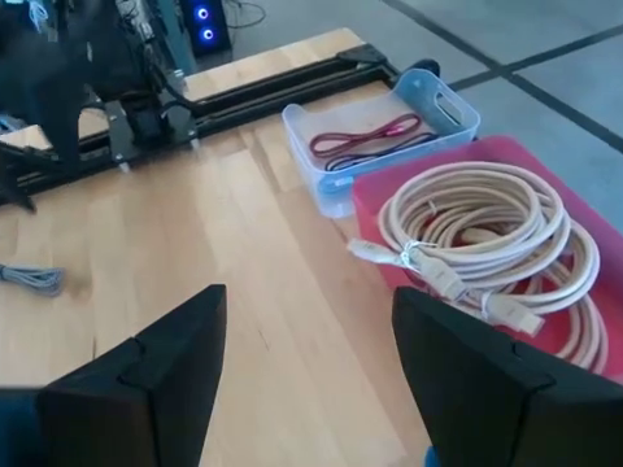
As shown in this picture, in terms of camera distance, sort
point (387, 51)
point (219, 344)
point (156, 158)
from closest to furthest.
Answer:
point (219, 344), point (156, 158), point (387, 51)

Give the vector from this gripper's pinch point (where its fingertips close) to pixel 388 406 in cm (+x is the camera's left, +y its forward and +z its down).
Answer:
(-6.3, 25.3, 12.8)

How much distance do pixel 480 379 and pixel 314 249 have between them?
1.318 feet

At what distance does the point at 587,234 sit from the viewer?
1.244 ft

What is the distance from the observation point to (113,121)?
2.034ft

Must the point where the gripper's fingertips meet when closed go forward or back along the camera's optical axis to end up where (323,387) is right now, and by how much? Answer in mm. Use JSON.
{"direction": "forward", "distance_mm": 266}

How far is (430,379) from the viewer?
8.9cm

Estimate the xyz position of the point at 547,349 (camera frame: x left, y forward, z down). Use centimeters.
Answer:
(-20.1, 37.8, 10.0)

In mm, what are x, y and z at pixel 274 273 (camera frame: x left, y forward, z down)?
(41, 458, 43)

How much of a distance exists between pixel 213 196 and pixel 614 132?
76.26 inches

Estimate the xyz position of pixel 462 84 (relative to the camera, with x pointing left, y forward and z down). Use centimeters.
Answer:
(-74.9, 216.7, -74.3)

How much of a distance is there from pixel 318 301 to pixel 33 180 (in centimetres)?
44.7

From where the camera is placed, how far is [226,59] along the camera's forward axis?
2542mm

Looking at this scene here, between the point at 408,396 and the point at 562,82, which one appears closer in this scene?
the point at 408,396

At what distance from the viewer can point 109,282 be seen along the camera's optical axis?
463 millimetres

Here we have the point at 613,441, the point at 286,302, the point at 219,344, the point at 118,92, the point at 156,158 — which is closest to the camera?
the point at 613,441

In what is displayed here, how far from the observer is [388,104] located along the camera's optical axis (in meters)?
0.603

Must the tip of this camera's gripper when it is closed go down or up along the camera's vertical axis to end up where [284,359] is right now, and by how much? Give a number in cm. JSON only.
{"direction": "down", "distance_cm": 10.0}

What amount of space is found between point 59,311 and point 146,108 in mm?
293

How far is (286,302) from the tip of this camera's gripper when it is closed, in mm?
329

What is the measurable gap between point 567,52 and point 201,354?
273.1cm

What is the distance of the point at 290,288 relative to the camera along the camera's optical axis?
1.454 feet

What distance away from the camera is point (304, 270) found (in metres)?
0.457

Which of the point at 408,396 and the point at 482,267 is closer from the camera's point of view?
the point at 482,267

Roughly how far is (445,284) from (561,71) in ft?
7.573

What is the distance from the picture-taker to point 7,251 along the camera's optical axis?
0.506 m

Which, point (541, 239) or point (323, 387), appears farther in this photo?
point (323, 387)
